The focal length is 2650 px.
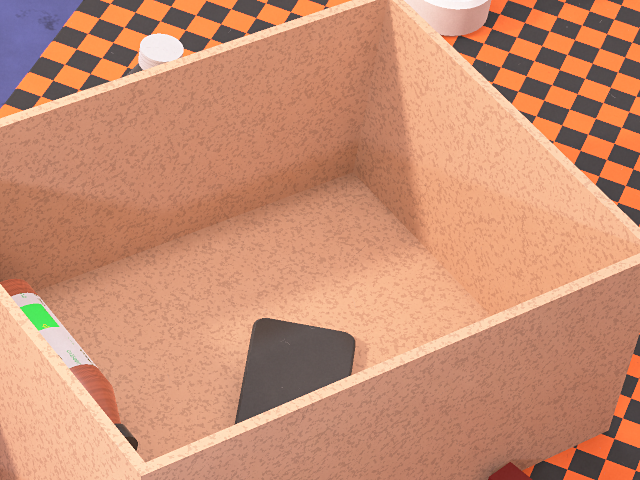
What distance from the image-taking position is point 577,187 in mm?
1745

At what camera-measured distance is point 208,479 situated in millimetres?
1548

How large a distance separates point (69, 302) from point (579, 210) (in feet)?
1.18

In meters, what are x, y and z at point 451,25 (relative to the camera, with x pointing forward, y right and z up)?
(2.097, 0.104, 0.170)

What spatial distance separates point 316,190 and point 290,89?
0.380ft

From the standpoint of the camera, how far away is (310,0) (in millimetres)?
2118

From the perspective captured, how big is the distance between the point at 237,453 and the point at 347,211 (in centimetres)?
42.0

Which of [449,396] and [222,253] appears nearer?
[449,396]

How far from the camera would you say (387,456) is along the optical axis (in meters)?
1.66

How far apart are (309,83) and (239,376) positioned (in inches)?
8.59

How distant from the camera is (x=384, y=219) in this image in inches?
76.23

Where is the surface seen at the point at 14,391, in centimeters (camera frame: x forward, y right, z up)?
(161.3, -18.6, -9.2)

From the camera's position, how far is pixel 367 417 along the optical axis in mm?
1611

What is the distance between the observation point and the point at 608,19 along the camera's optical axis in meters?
2.16

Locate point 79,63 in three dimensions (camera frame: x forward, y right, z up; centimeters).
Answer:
(202.2, -18.3, 13.5)

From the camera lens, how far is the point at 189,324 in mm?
1830

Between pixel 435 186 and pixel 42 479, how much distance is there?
408 mm

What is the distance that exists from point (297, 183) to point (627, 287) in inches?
12.79

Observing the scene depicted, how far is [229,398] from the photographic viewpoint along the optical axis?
1785 millimetres

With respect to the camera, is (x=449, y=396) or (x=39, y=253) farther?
(x=39, y=253)
